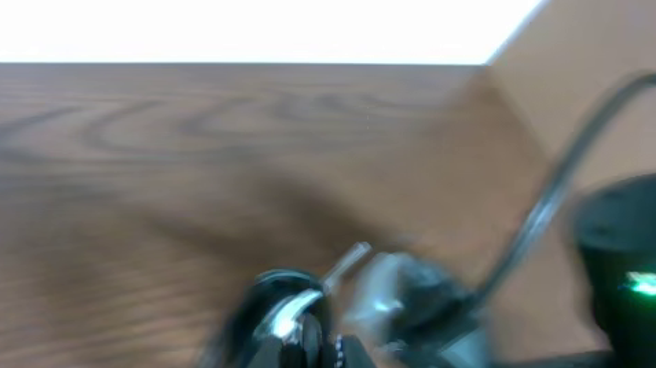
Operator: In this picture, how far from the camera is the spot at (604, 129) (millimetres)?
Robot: The spot at (604, 129) sits about 804 mm away.
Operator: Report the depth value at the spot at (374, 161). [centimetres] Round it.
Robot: I'd estimate 63 cm.
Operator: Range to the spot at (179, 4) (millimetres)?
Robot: Around 494 mm.
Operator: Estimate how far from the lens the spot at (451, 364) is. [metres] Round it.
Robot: Roughly 0.20 m.
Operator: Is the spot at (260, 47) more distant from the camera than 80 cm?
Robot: no
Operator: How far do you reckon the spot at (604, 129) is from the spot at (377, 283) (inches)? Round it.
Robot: Straight line: 31 in.
